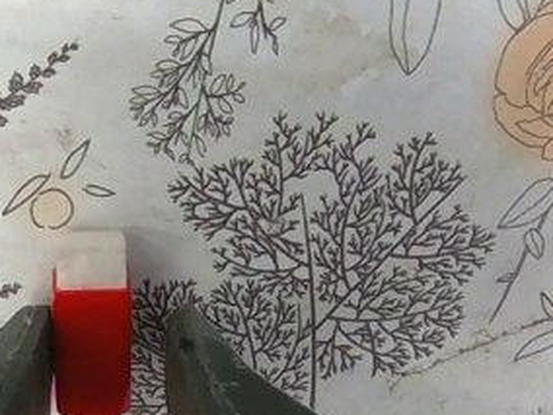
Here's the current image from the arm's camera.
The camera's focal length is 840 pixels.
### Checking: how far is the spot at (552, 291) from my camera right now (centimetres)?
Approx. 16.7 cm

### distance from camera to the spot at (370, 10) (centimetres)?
Approx. 14.1 cm

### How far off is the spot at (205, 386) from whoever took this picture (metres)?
Approx. 0.102 m

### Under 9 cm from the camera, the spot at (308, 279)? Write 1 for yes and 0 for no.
0

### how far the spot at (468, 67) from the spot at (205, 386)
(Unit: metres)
Approx. 0.076 m

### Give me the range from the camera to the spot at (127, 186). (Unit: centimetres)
Approx. 14.1 cm

